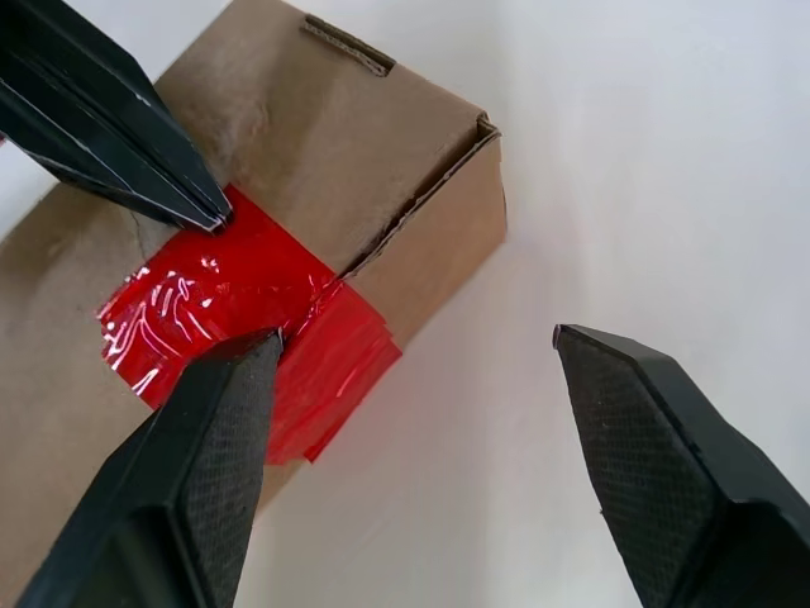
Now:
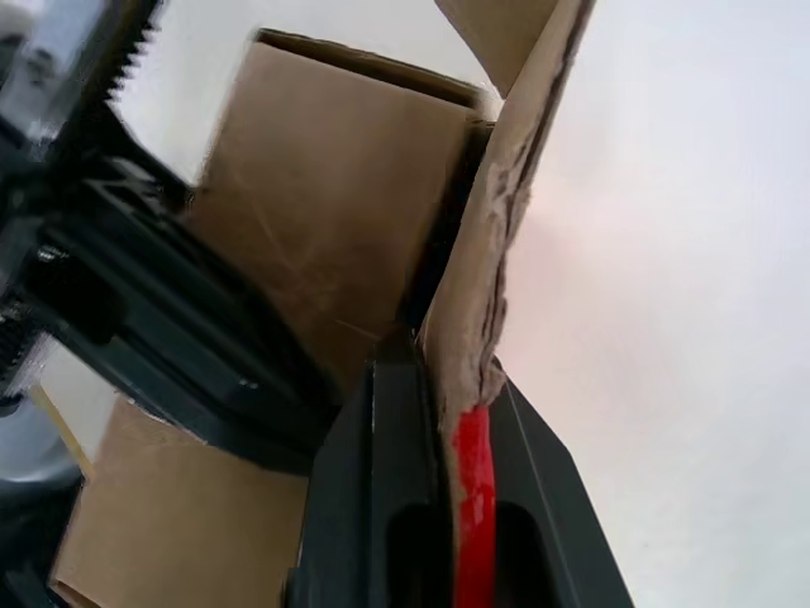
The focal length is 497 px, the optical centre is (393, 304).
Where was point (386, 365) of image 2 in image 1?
on the gripper
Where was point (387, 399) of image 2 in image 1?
on the gripper
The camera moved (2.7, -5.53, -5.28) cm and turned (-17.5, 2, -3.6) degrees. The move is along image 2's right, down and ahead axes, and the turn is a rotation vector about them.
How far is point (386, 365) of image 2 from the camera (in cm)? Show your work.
In image 1: it moves with the camera, so can't triangulate
Estimated depth ~ 7.7 cm
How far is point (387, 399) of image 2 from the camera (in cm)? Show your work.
In image 1: it moves with the camera, so can't triangulate
Estimated depth ~ 6.8 cm
